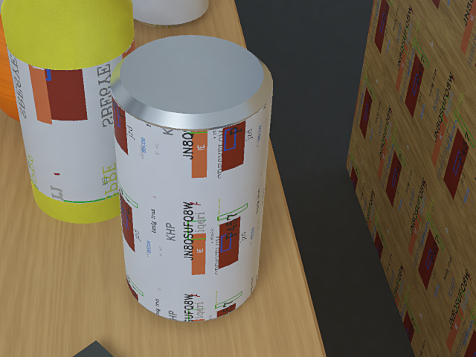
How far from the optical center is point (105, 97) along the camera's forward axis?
37.0 centimetres

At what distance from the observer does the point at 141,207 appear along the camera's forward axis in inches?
12.78

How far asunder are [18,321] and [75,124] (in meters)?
0.10

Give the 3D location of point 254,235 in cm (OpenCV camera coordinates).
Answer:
(0.8, 2.6, 35.0)

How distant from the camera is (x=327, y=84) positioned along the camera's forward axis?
1817 mm

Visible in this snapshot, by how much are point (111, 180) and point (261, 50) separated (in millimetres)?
1556

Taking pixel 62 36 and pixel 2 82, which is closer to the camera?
pixel 62 36

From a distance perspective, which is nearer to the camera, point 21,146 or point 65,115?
point 65,115

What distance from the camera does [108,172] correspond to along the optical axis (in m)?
0.40

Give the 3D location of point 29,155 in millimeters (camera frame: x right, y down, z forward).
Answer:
(-109, -12, 402)

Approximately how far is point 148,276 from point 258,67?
0.11 m

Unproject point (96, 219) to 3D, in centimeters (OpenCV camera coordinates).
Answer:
(-7.6, 2.2, 41.6)

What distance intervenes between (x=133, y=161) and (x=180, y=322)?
0.10m

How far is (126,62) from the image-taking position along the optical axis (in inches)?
12.41

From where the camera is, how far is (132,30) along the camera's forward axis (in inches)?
14.58

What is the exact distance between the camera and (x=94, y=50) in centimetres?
35.2

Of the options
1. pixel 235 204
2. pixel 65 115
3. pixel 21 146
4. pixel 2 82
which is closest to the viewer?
pixel 235 204

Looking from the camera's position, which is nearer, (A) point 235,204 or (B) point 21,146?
(A) point 235,204

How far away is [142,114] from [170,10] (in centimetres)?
28.6

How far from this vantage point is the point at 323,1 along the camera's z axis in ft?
6.98

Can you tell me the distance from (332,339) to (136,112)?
1.02 metres

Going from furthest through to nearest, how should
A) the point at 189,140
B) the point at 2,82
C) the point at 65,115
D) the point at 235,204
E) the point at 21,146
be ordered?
the point at 21,146
the point at 2,82
the point at 65,115
the point at 235,204
the point at 189,140

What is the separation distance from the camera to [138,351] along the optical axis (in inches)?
13.98
